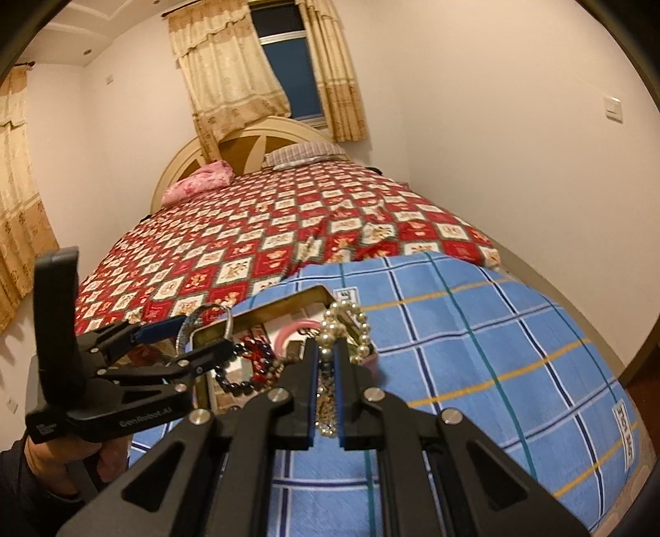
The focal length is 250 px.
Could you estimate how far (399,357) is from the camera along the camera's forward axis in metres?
0.280

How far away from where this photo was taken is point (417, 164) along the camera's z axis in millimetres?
2020

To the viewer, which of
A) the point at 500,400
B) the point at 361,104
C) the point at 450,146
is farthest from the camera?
the point at 361,104

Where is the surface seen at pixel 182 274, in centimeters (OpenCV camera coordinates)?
(-35.9, -2.2, 58.3)

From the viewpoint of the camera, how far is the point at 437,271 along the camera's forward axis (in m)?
0.375

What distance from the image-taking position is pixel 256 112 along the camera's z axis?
1.747 meters

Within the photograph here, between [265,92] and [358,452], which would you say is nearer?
[358,452]

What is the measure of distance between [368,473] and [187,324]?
22.3 cm

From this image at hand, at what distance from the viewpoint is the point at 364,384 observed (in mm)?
85

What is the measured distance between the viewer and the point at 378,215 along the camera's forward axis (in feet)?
2.023

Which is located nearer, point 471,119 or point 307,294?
point 307,294

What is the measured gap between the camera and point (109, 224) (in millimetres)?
1954

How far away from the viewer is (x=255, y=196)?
45.95 inches

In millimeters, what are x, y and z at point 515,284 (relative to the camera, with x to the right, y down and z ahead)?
(301, 4, 309)

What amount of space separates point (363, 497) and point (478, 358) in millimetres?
196

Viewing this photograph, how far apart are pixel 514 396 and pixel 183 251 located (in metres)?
0.894

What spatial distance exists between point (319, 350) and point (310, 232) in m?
0.516
